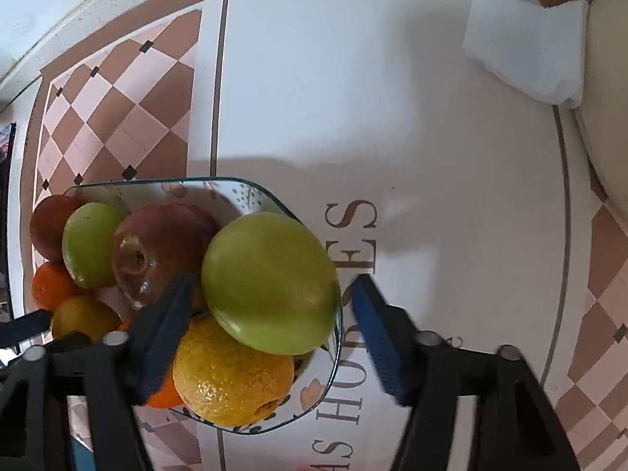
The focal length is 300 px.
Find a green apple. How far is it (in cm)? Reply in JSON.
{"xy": [271, 288], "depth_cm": 10.1}
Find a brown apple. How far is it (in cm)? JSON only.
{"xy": [160, 242], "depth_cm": 13.2}
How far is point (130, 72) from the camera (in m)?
0.238
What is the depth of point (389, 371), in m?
0.068
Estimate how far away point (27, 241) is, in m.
0.307
